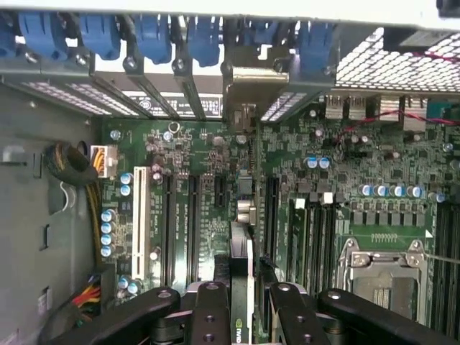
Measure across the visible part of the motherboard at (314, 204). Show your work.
True span ≈ 27.4 cm
Endpoints: (104, 189), (437, 213)
Span in the image = √((437 − 104)² + (213 − 189)²) = 334 px
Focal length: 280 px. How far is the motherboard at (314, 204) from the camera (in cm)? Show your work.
Distance from the camera = focal length × true span ÷ span in the image = 280 × 27.4 ÷ 334 = 23.0 cm
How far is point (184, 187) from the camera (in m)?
0.226
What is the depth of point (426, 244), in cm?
23.4
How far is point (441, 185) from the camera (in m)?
0.232
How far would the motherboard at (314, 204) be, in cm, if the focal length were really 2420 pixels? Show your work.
Distance from the camera = focal length × true span ÷ span in the image = 2420 × 27.4 ÷ 334 = 198.5 cm
